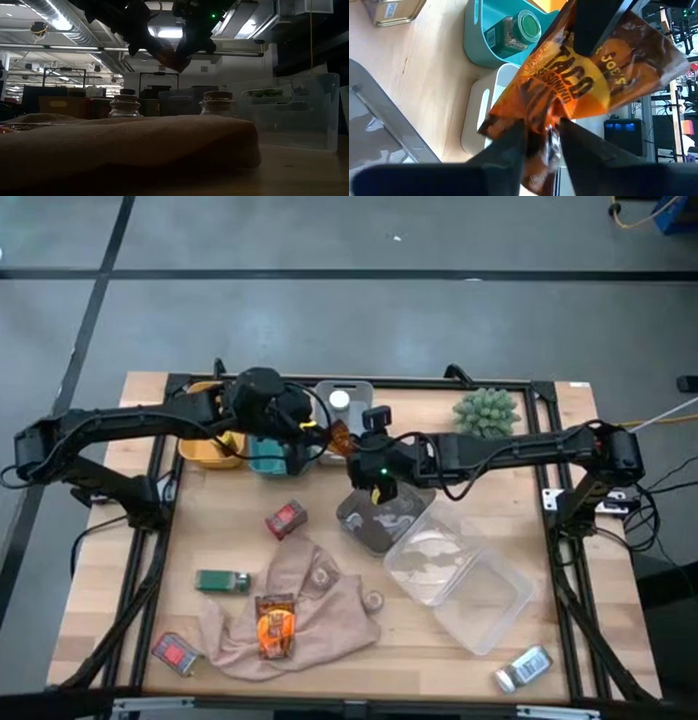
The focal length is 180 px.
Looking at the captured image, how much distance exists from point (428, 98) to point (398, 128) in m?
0.052

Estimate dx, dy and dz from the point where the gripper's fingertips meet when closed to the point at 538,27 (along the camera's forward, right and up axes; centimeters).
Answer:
(14.4, 1.2, 12.0)

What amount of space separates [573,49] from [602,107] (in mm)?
39

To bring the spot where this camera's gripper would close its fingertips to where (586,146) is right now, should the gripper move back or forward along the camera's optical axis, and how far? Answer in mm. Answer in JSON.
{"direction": "back", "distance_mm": 40}

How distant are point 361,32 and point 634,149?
269.9 cm

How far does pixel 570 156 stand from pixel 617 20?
0.079 m

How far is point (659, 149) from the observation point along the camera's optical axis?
82.48 inches

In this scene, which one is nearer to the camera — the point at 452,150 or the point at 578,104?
the point at 578,104

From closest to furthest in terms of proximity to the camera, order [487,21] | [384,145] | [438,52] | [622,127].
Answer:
[384,145], [438,52], [487,21], [622,127]

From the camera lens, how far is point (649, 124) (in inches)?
88.05

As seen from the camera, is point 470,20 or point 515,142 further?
point 470,20

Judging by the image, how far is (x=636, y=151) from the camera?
222.1cm

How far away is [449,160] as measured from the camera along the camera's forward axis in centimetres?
25.7

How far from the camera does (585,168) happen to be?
71 mm

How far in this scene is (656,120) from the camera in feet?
7.336

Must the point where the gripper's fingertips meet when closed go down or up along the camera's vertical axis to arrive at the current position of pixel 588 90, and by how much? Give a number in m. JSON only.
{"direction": "up", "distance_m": 0.023}

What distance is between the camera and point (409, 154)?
0.223 meters

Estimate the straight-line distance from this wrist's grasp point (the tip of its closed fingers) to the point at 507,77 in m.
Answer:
0.198

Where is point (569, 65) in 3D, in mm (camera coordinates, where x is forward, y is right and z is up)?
(107, 28, 20)

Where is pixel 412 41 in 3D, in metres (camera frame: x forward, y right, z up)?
(0.239, -0.151, 0.077)

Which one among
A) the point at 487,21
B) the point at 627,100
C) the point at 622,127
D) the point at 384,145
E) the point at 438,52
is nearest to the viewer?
the point at 627,100

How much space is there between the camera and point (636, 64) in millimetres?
99

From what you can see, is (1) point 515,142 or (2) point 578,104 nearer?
(1) point 515,142

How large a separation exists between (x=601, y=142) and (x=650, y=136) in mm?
2671

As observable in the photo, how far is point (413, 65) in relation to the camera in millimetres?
237

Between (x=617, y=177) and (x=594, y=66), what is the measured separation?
7.0 centimetres

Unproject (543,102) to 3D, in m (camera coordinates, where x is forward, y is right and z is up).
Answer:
(0.101, 0.011, -0.003)
